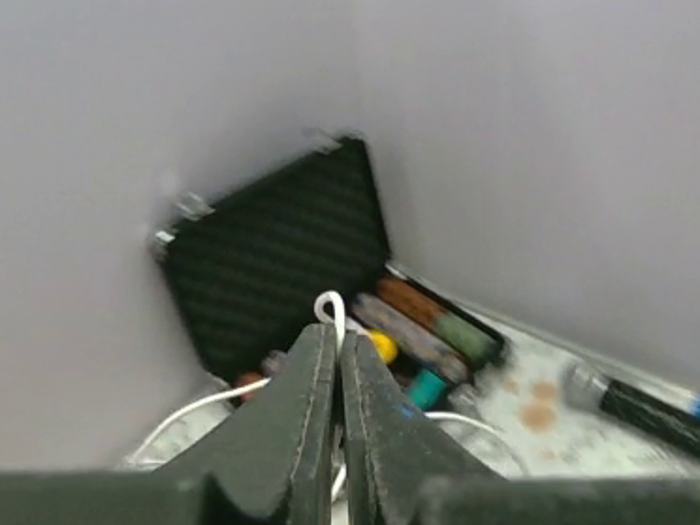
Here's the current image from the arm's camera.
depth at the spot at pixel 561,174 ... 0.837 metres.
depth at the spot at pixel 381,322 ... 0.936 metres.
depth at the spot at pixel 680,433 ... 0.766 metres.
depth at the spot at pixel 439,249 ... 1.044 metres.
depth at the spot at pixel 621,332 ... 0.897 metres.
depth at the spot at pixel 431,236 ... 1.039 metres.
